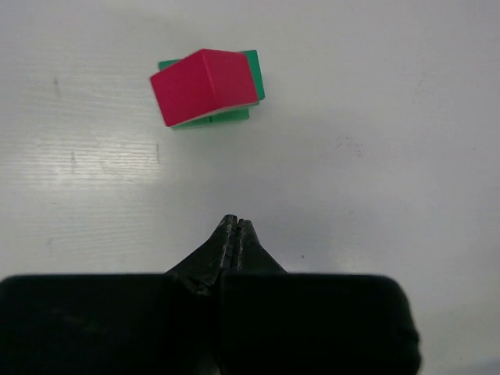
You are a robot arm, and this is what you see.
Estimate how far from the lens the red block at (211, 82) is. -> 15.4 cm
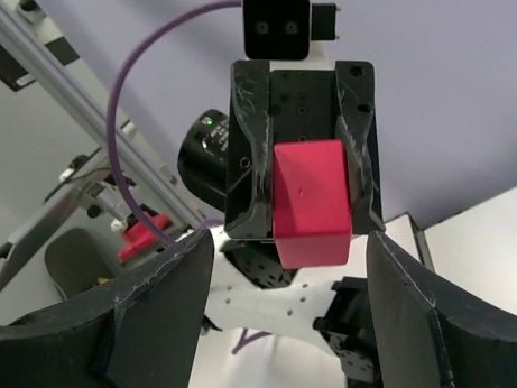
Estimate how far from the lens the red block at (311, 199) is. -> 17.1 cm
